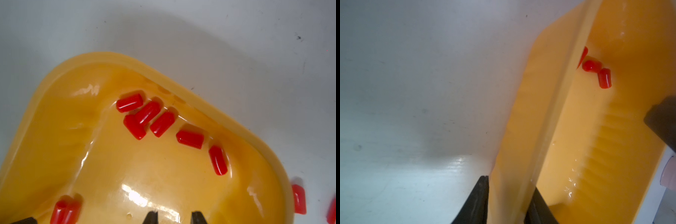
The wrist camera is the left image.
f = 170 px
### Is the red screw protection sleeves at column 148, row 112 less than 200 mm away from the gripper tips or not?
yes

